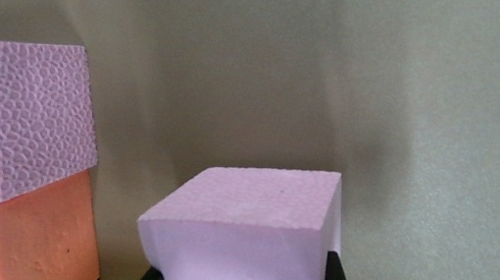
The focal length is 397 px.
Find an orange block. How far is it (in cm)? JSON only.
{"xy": [16, 256], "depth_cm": 15.8}
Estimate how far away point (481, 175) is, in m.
0.164
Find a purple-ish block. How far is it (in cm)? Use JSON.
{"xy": [20, 114], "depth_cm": 15.4}
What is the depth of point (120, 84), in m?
0.191
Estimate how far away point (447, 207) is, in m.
0.169
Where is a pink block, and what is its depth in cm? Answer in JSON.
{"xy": [242, 277], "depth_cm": 12.2}
